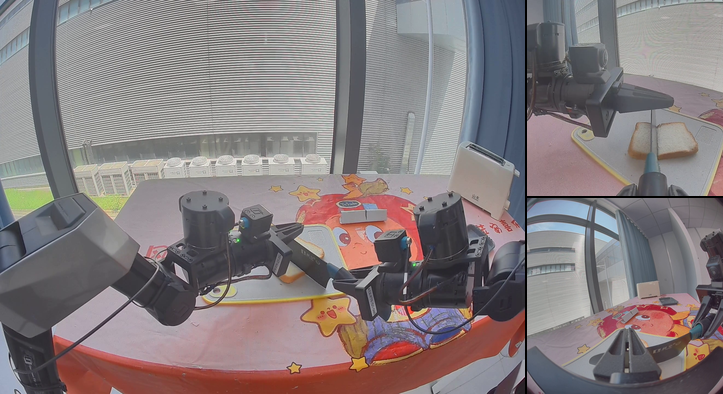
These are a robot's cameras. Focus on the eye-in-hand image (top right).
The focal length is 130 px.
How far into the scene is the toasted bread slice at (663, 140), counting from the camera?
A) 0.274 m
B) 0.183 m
B
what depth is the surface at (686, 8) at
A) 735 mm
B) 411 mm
A
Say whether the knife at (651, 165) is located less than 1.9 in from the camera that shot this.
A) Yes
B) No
B
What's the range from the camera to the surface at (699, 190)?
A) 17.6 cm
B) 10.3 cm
B
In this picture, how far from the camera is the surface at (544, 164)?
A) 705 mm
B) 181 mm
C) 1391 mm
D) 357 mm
B
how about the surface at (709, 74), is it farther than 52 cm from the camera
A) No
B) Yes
B
